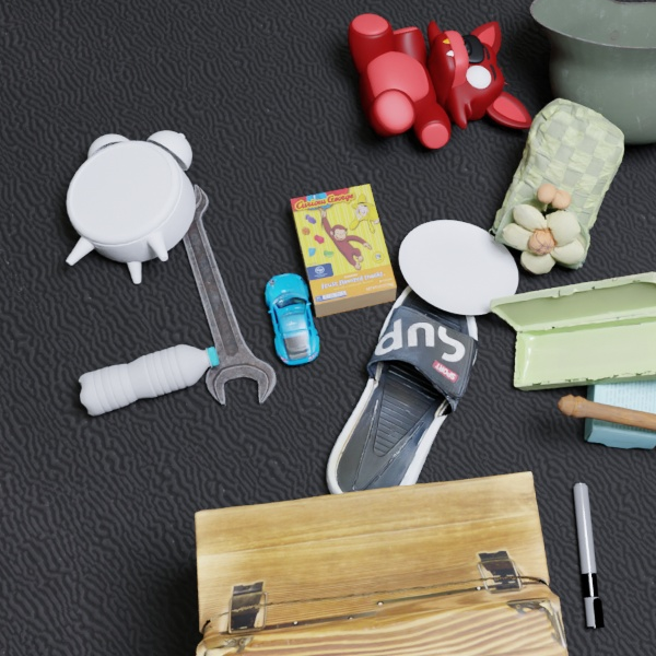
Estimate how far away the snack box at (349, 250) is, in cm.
109.9
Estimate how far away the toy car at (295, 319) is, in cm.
106.9
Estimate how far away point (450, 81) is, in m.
1.097
